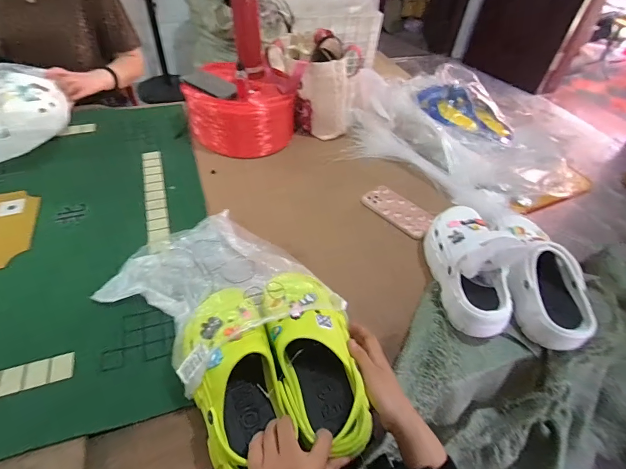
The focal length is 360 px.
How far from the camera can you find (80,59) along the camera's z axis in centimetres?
103.5

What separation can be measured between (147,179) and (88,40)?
1.881 feet

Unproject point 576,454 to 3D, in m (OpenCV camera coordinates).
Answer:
(0.600, 0.502, 0.816)

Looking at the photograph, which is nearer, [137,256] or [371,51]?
[137,256]

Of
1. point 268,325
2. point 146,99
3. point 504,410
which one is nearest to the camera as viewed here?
point 268,325

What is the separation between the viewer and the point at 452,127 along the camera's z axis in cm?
84.7

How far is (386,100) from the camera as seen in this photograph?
0.93m

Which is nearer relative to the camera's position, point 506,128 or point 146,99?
point 506,128

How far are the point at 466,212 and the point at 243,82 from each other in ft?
1.85

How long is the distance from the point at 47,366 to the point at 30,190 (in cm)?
41.2

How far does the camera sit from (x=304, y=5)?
6.803ft

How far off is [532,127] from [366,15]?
4.909 feet

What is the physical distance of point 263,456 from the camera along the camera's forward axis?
1.244ft

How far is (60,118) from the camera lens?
0.85 metres

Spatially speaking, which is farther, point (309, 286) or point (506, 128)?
point (506, 128)

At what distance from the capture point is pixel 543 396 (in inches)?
22.07

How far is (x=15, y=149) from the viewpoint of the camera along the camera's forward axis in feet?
2.57

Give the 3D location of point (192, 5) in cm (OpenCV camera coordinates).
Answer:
(-61.3, -116.4, 182.2)

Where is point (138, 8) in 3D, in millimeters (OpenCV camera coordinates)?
(-911, -1180, 1868)

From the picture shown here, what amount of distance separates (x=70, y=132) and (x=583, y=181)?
125.9 centimetres

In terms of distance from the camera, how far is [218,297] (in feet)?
1.57

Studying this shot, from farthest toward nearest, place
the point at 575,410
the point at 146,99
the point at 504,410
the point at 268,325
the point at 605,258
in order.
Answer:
the point at 146,99, the point at 605,258, the point at 575,410, the point at 504,410, the point at 268,325

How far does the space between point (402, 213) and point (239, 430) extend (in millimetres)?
510
